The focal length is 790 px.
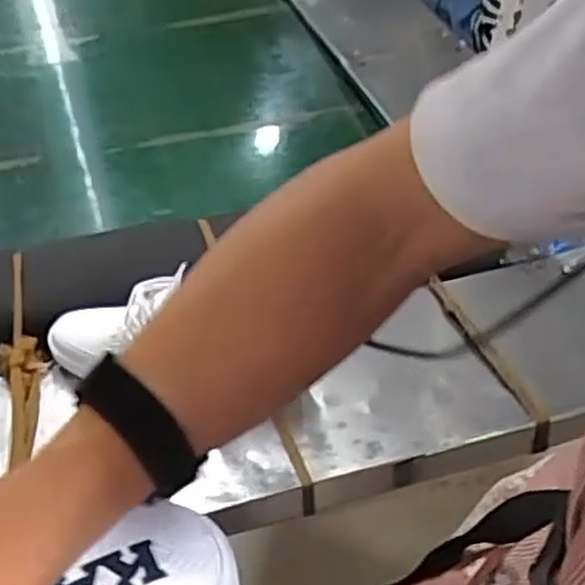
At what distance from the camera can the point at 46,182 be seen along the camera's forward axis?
1182 mm

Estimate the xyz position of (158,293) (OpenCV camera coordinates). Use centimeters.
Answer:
(-14.0, 0.2, 81.2)

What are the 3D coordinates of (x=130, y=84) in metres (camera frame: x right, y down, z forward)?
(-0.295, -0.373, 1.442)

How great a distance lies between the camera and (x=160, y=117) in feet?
4.423

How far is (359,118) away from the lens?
134.6cm

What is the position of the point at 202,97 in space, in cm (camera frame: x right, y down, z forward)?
(-15.9, -33.5, 138.6)

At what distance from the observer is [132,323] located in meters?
0.799

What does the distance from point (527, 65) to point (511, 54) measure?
0.035 feet

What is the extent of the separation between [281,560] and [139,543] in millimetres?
690

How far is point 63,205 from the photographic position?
3.759 feet

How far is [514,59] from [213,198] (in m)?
0.939

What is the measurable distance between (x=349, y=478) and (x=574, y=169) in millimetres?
539

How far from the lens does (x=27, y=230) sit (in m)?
1.101

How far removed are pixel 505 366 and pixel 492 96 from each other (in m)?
0.621

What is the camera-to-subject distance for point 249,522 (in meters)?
0.760

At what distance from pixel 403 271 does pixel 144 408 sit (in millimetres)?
128

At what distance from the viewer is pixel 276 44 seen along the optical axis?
1.476 meters

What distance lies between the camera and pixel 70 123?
1313mm
